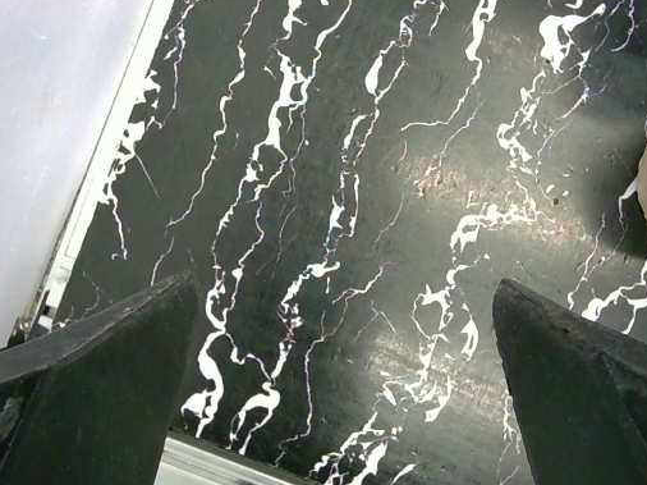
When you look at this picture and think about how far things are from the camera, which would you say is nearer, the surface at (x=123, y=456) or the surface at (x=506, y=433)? surface at (x=123, y=456)
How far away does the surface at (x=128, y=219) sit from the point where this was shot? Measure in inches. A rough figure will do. 14
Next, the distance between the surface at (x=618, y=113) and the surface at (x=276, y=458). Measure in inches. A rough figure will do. 13
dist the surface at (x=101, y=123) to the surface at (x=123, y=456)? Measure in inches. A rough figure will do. 12
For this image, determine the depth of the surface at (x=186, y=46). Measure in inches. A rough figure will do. 14
